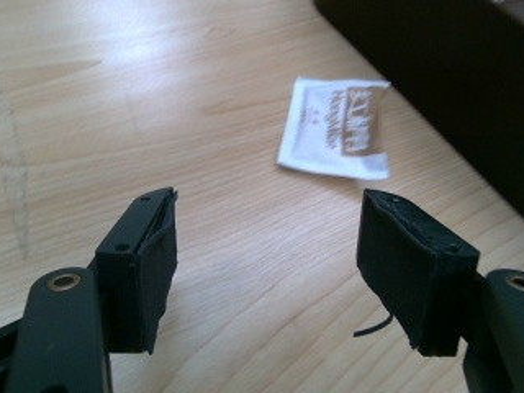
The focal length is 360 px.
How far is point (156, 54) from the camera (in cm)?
19.9
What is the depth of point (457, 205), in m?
0.170
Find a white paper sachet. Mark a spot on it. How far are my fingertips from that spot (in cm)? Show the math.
Where the fingertips would meet: pixel (267, 220), depth ≈ 11.4 cm
White paper sachet: pixel (329, 143), depth ≈ 17.2 cm
Forward = object depth - fingertip depth = 17.2 - 11.4 = 5.8 cm
Right of the fingertips ≈ 3.5 cm
Down from the fingertips ≈ -3.3 cm
Total distance = √(forward² + right² + down²) = √(5.8² + 3.5² + (-3.3)²) = 7.5 cm
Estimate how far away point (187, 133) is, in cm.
17.1
